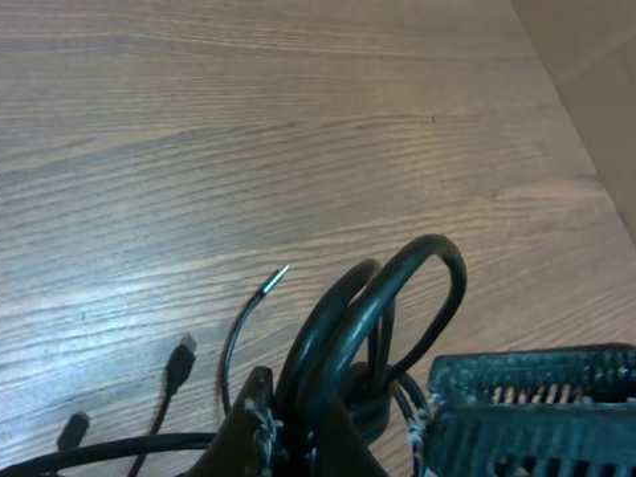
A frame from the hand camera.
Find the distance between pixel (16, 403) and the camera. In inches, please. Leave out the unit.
10.3
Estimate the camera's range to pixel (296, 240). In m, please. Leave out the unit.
0.393
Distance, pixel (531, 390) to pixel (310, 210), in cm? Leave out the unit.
27.7
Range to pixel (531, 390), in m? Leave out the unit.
0.162
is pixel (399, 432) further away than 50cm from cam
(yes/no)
No
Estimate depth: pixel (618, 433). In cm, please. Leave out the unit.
9.2
